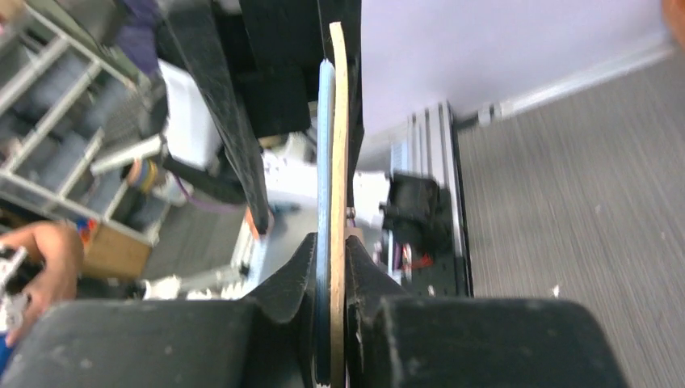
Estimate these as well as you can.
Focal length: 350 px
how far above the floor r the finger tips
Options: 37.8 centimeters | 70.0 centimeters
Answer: 37.8 centimeters
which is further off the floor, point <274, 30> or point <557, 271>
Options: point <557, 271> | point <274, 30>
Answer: point <274, 30>
